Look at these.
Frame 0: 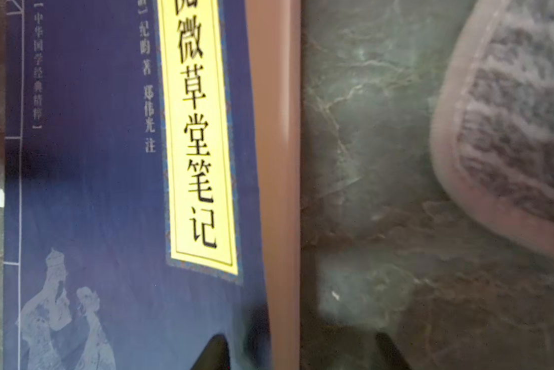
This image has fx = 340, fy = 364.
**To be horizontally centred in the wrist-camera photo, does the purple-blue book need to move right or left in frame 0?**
right

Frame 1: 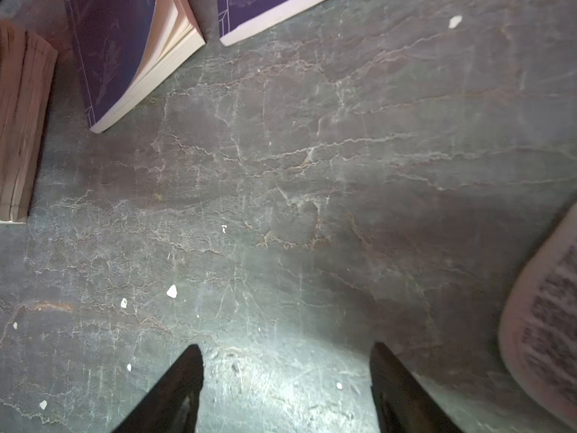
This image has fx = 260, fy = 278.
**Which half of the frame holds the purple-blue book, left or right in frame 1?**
left

